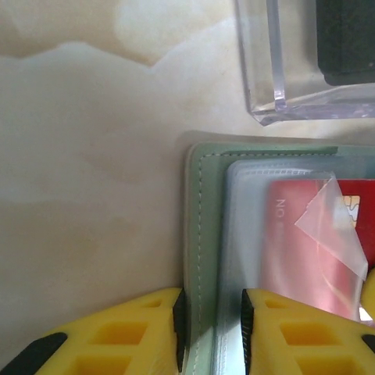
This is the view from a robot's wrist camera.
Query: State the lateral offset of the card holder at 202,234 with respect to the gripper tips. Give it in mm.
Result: Left 4 mm
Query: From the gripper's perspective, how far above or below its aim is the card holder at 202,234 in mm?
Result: Up 23 mm
